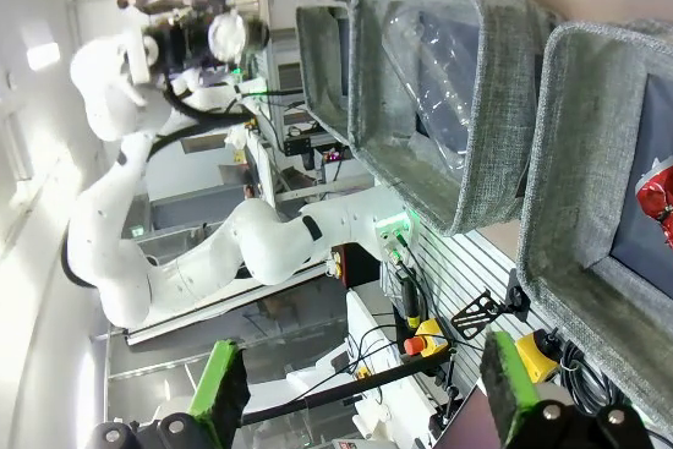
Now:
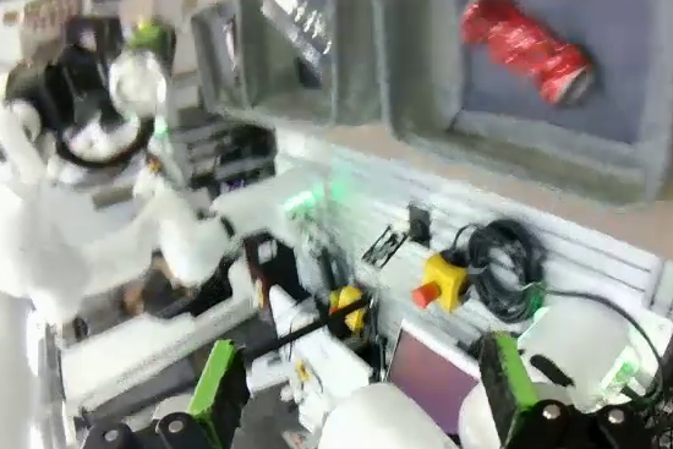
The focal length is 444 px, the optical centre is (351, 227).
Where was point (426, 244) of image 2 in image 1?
[522, 316]
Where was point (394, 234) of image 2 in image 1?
[490, 303]
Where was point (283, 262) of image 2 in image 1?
hidden
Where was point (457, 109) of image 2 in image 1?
[601, 253]
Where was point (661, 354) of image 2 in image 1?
out of view
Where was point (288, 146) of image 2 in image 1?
hidden
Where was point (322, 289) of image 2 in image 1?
[401, 310]
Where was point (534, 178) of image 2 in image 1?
[663, 406]
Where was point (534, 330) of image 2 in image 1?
out of view
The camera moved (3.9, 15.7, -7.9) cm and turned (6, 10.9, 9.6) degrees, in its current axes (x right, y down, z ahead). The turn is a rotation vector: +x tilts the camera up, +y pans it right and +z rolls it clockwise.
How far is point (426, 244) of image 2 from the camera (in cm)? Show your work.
Match in image 1: (522, 316)
Lens distortion: too large to triangulate
Depth by eye: about 82.6 cm
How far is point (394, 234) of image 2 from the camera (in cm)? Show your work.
Match in image 1: (490, 303)
Lens distortion: small
Corrected for the turn = (490, 303) rotated by (-6, -10.9, -9.6) degrees = (418, 330)
Disparity in y = 330 - 234 = 96 px
Pixels from centre = 330 - 227 = 103 px
Depth = (focal length * move down - pixels from centre * move ahead) / disparity = (444 * 15.7 - 103 * (-7.9)) / 96 = (6970.8 - (-813.7)) / 96 = 7784.5 / 96 = 81.1 cm
